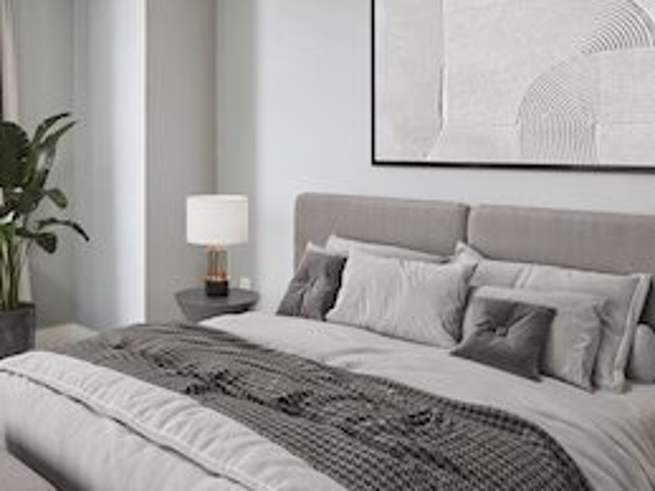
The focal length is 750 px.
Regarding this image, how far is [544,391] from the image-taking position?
8.93 ft

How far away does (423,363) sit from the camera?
290 centimetres

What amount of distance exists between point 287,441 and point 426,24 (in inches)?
97.8

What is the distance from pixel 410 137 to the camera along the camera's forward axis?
396 centimetres

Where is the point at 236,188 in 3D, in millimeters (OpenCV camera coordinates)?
(-614, -384, 4914)

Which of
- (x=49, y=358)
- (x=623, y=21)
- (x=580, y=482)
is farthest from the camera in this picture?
(x=623, y=21)

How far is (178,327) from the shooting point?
3.28 meters

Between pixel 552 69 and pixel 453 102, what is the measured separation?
0.51 meters

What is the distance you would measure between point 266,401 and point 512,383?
0.89 meters

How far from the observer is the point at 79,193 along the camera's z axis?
5221 mm

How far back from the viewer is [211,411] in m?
2.24

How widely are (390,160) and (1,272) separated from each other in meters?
2.49

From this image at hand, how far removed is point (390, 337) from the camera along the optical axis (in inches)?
132

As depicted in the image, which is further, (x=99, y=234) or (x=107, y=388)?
(x=99, y=234)

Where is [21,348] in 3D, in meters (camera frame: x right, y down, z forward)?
(-1.90, 0.63, 4.53)

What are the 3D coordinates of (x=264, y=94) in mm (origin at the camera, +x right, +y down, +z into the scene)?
(-410, -956, 4667)

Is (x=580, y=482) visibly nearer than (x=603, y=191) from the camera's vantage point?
Yes

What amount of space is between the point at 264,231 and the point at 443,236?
1372 millimetres

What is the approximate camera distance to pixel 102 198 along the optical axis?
5.03 meters

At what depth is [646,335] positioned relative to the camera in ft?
10.2

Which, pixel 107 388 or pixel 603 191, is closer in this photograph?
pixel 107 388

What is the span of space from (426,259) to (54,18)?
321 cm

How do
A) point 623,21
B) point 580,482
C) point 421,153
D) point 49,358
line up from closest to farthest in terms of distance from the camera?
point 580,482
point 49,358
point 623,21
point 421,153
